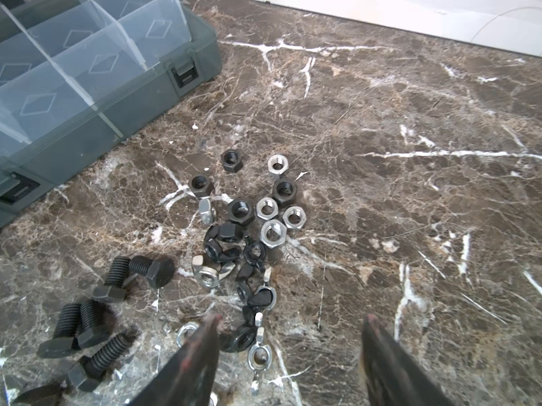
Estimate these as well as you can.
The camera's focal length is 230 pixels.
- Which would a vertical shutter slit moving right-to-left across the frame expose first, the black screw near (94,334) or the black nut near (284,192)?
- the black nut
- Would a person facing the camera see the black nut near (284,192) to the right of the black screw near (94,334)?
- no
